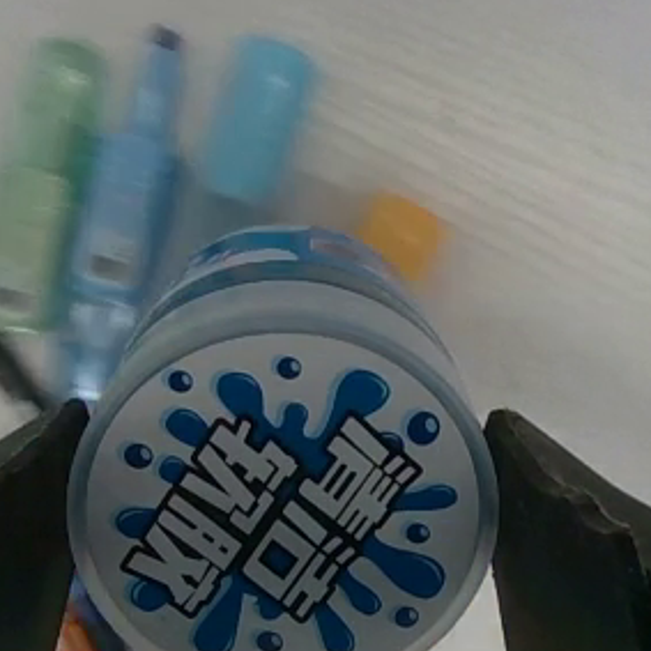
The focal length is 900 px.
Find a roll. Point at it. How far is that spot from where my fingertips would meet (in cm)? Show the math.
Where the fingertips would meet: pixel (289, 431), depth ≈ 14.9 cm
Roll: pixel (279, 537), depth ≈ 13.2 cm
Ahead = object depth − fingertip depth = 13.2 − 14.9 = -1.7 cm
Right of the fingertips ≈ -0.1 cm
Down from the fingertips ≈ 1.3 cm
Total distance = √(ahead² + right² + down²) = √((-1.7)² + (-0.1)² + 1.3²) = 2.1 cm
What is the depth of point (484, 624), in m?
0.286
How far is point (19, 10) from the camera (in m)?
0.263
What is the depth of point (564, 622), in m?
0.098
